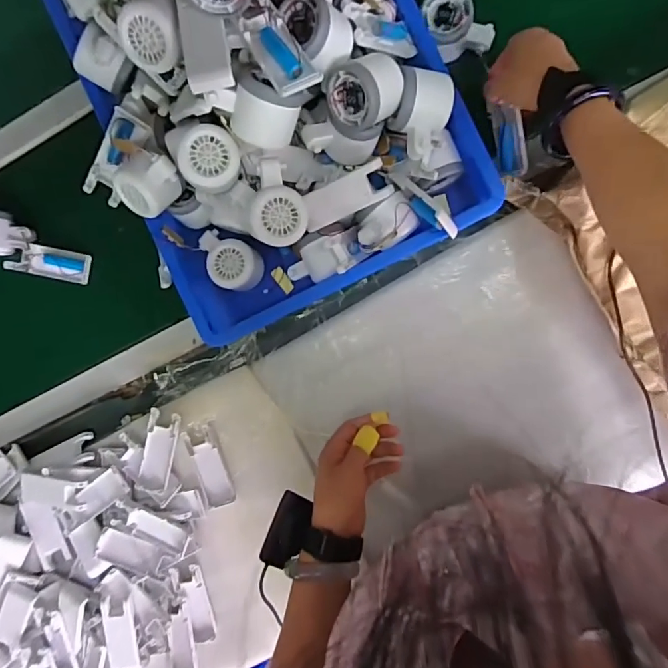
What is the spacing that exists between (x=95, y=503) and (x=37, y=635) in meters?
0.195

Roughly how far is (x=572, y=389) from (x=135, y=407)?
0.545 meters

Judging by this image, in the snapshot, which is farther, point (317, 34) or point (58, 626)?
point (58, 626)

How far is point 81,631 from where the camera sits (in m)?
0.617

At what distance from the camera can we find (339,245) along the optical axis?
19.91 inches

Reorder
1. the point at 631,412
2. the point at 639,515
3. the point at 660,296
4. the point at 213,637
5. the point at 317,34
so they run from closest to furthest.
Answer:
the point at 639,515
the point at 660,296
the point at 317,34
the point at 631,412
the point at 213,637

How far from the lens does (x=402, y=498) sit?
569 millimetres

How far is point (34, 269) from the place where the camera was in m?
0.619

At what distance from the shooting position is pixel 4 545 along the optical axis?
600 millimetres

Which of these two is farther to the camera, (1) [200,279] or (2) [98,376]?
(2) [98,376]

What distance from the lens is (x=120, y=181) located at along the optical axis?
19.77 inches

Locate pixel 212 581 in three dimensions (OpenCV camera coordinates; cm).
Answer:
(-15.7, 32.0, 61.5)

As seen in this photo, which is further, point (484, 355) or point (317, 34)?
point (484, 355)

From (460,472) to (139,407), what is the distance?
41.5 centimetres

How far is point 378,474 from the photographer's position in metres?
0.525

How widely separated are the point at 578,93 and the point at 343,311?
0.321 m

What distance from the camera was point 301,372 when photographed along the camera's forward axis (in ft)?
1.941

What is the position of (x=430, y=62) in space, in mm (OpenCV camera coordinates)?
(101, -285, 500)

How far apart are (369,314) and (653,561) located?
38.6 centimetres

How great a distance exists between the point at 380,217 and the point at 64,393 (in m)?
0.486

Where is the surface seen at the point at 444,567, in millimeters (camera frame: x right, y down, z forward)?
(77, 164, 333)

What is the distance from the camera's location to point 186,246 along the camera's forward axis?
570 mm

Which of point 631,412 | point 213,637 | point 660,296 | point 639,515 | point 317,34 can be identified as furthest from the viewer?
point 213,637
